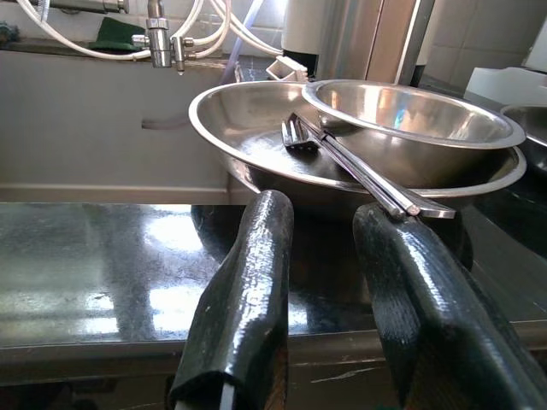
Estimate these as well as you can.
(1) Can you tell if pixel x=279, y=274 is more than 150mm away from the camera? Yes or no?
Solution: no
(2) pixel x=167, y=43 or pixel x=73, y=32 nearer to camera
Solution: pixel x=167, y=43
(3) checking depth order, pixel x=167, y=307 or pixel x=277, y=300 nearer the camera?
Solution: pixel x=277, y=300
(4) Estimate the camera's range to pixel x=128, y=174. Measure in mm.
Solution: 582mm
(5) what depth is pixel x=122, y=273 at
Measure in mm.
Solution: 123mm
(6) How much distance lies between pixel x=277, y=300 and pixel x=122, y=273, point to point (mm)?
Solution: 83mm
